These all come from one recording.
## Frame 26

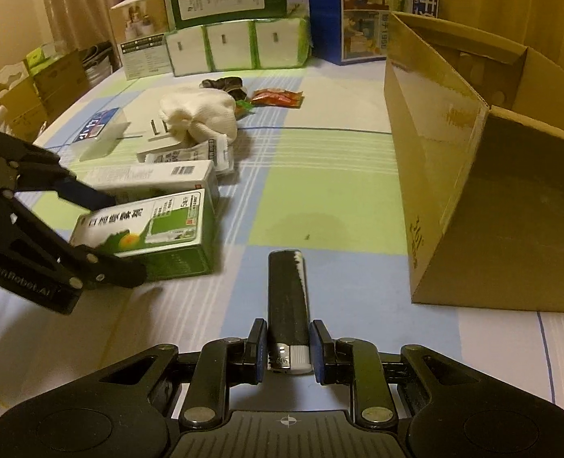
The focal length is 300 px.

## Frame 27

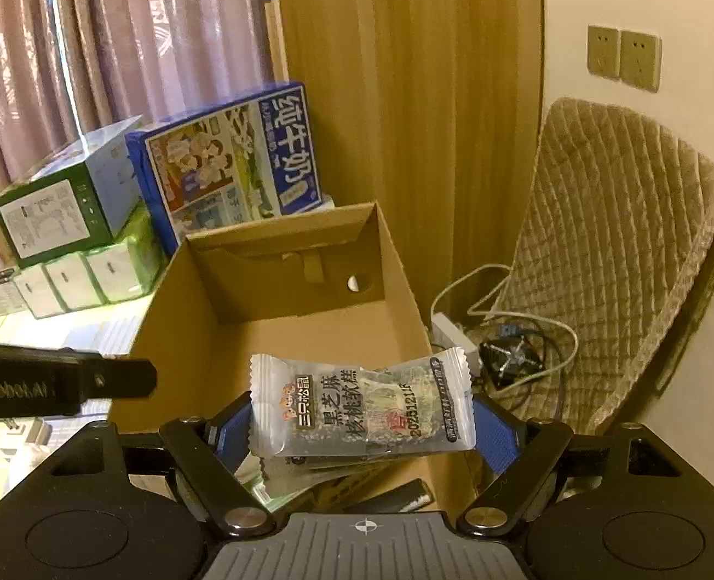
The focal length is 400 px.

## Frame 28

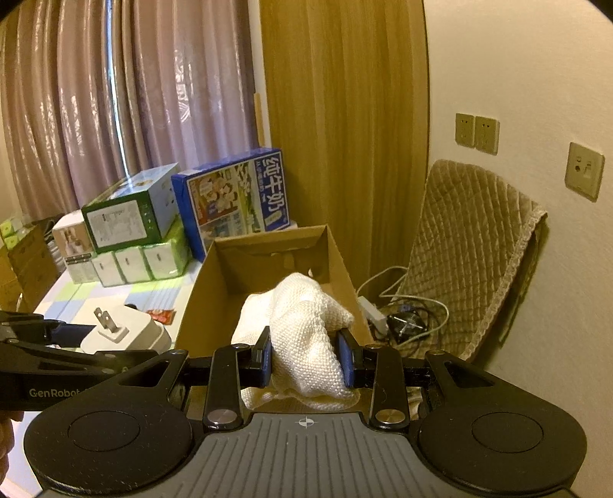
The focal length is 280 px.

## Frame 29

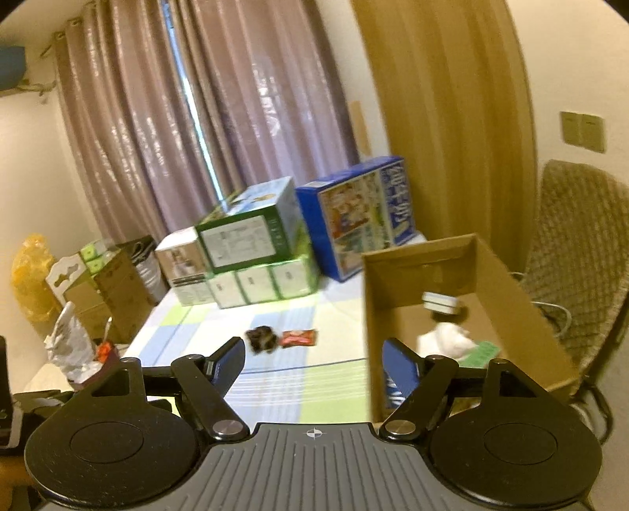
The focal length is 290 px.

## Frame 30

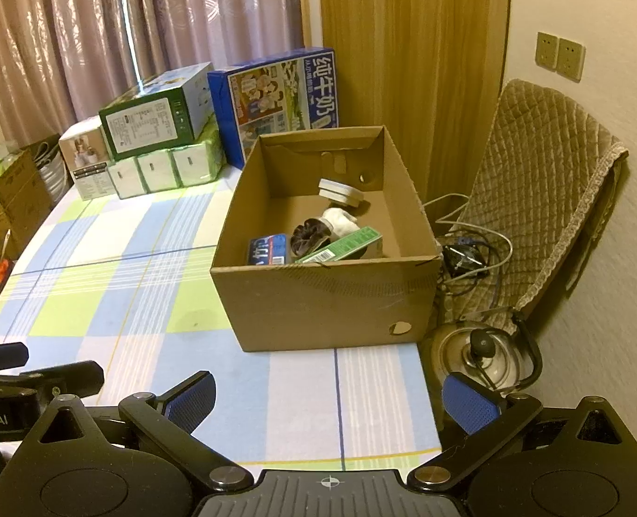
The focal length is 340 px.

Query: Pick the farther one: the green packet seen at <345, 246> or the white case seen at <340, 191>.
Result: the white case
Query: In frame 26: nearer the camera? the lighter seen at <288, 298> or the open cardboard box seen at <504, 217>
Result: the open cardboard box
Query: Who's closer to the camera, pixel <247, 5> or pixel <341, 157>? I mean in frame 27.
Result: pixel <341, 157>
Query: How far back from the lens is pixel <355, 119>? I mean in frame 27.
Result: about 27.6 in
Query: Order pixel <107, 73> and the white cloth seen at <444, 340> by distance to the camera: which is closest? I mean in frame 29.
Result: the white cloth seen at <444, 340>
